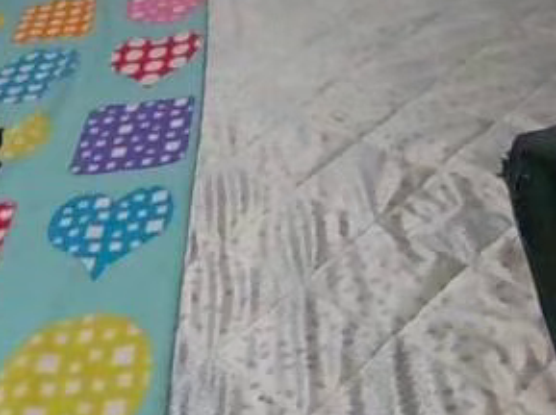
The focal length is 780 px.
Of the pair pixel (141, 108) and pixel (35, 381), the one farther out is pixel (141, 108).
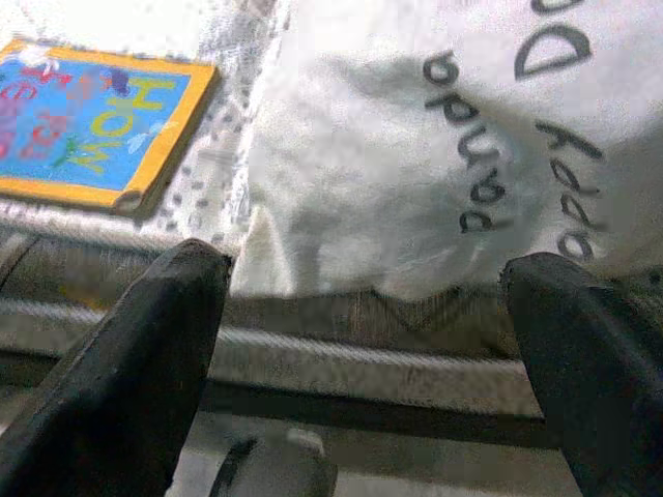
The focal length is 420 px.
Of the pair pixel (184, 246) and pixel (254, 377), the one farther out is pixel (254, 377).
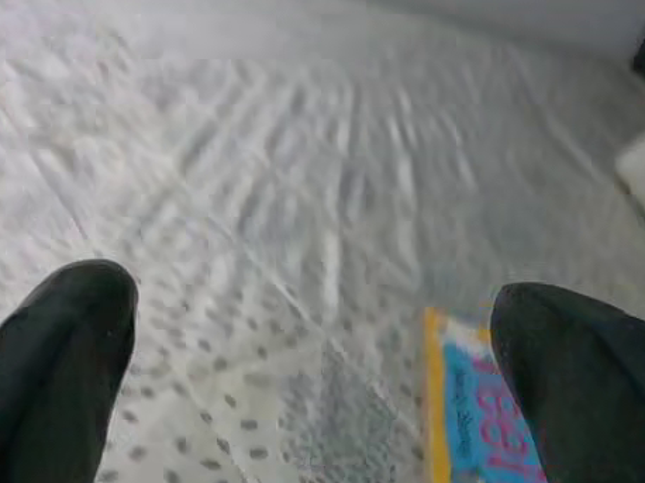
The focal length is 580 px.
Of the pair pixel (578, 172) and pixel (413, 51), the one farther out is pixel (413, 51).
